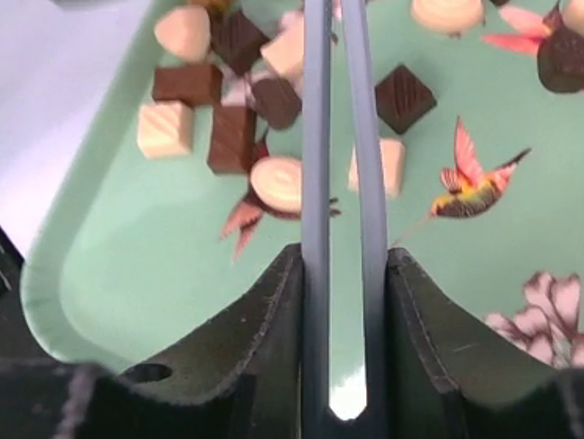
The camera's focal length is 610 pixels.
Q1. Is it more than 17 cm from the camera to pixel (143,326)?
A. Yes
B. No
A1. A. Yes

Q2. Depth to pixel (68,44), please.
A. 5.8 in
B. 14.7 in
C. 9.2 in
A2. B. 14.7 in

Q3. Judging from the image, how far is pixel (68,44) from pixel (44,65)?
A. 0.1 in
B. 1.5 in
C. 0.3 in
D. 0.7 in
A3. D. 0.7 in

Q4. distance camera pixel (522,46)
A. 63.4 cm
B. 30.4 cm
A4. B. 30.4 cm

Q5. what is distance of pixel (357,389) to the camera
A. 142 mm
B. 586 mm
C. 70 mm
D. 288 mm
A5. D. 288 mm

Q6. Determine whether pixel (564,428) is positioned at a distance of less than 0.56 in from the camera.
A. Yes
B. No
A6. B. No

